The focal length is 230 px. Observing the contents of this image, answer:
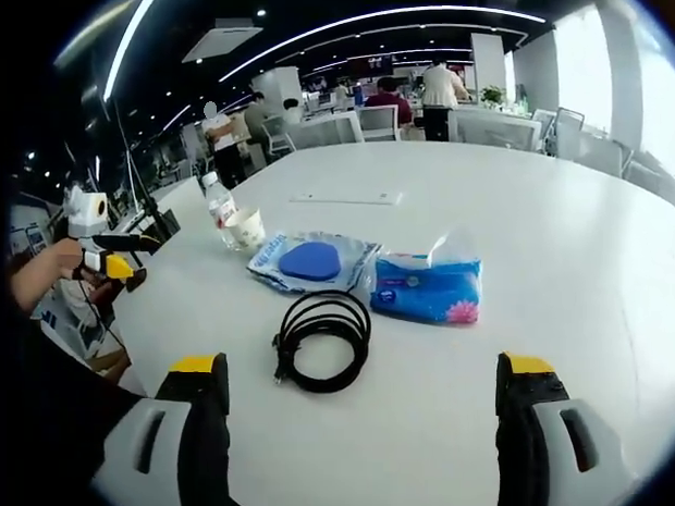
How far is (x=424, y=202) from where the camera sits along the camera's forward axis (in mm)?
478

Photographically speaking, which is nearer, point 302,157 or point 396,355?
point 396,355

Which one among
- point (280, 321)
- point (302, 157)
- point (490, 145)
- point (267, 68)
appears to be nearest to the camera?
point (280, 321)

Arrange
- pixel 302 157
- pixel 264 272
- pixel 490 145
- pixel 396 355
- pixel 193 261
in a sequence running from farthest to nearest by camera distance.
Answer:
1. pixel 302 157
2. pixel 490 145
3. pixel 193 261
4. pixel 264 272
5. pixel 396 355

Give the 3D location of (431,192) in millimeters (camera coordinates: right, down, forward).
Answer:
(227, -150, 512)

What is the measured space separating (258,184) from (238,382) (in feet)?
2.55

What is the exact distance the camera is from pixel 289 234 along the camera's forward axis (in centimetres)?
48.5

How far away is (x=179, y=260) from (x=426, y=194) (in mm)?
682

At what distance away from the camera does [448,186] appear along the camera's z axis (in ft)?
1.71

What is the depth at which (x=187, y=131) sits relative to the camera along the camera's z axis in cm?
406.4

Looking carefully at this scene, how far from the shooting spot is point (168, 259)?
566mm

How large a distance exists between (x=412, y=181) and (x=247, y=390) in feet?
1.95

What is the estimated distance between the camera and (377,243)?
1.322ft

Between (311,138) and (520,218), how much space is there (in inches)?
44.60

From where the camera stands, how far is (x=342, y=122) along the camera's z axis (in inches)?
41.54

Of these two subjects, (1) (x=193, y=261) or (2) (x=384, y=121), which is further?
(2) (x=384, y=121)

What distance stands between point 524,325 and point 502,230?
214 mm

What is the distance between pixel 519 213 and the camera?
1.233 ft

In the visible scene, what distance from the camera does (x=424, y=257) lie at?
0.26 meters

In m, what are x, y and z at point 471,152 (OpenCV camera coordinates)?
(0.510, -0.390, 0.712)

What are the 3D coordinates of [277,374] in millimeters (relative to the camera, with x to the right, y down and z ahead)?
(-76, 147, 244)

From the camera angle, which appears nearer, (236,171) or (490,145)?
(490,145)

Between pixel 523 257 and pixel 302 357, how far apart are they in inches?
14.74
